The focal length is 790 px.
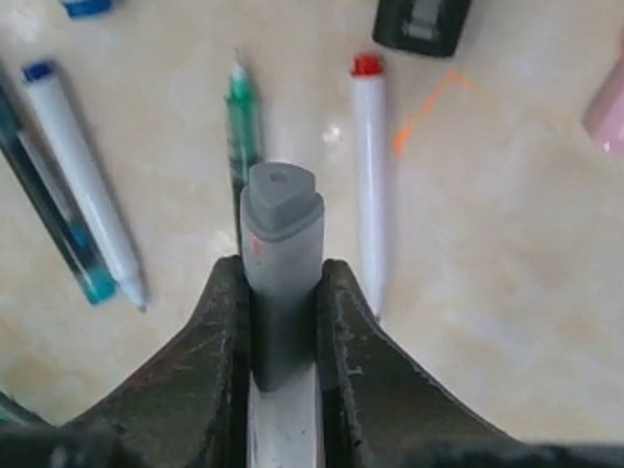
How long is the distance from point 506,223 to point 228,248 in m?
0.088

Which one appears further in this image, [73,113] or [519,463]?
[73,113]

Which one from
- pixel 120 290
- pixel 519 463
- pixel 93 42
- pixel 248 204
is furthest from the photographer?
pixel 120 290

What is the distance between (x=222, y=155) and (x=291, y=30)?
0.044 m

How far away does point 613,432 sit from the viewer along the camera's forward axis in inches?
10.99

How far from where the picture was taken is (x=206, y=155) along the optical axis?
0.788 feet

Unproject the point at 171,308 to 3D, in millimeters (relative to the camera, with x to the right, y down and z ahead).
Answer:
(-46, 24, 263)

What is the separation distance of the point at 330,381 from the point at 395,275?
0.162 meters

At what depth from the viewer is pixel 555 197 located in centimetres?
24.2

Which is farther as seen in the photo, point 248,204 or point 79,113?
point 79,113

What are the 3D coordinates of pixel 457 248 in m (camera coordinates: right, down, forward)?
(0.046, 0.004, 0.251)

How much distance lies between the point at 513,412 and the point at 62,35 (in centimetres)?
19.3

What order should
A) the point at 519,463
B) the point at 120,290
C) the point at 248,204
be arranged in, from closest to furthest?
1. the point at 519,463
2. the point at 248,204
3. the point at 120,290

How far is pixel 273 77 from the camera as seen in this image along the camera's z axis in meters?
0.229

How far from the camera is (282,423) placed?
136 mm

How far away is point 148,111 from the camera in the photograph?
0.769ft

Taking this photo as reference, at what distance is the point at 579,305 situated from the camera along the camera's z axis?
10.16 inches

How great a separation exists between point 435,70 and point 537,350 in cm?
10.3

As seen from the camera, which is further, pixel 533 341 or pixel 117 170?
pixel 533 341

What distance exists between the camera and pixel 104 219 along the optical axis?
9.54 inches

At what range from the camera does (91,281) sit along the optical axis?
251mm

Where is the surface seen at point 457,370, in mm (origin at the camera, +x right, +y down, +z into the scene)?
(49, 46, 270)

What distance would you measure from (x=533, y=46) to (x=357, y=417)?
171 millimetres
